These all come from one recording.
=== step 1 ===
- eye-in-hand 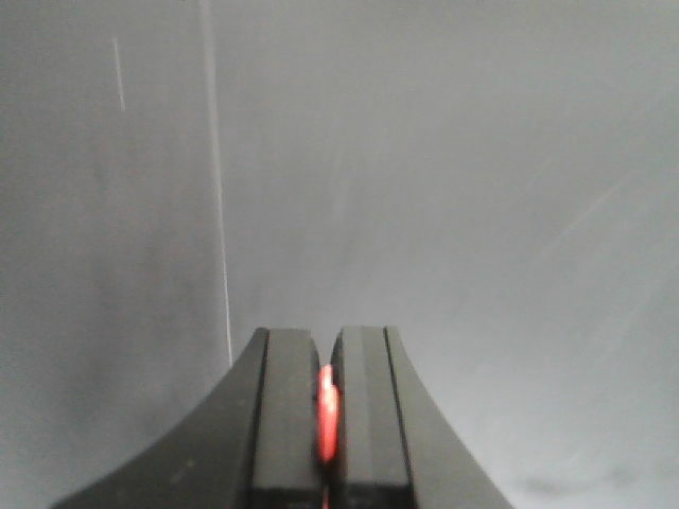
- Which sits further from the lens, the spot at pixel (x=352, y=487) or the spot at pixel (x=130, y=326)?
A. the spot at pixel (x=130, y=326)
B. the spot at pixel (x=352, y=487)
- A
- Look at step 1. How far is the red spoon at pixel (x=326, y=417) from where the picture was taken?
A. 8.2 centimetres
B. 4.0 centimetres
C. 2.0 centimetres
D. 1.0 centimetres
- A
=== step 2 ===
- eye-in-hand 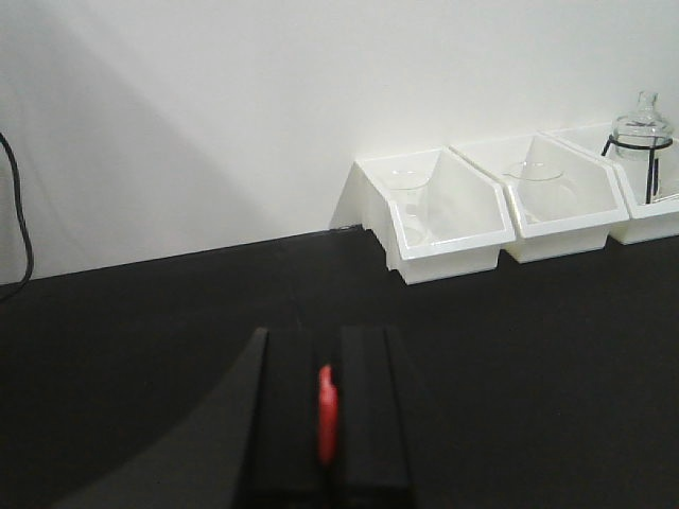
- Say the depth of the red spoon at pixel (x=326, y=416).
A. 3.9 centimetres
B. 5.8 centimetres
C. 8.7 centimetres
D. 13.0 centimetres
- C
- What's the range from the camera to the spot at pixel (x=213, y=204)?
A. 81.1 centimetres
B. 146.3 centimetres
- A
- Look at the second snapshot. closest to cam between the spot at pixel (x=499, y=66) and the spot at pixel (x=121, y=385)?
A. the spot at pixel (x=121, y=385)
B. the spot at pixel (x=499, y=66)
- A
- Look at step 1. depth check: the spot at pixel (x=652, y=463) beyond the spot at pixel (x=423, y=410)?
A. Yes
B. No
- A
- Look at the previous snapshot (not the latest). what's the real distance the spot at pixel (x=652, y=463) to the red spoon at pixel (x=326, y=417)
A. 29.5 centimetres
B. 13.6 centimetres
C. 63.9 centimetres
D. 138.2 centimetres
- A
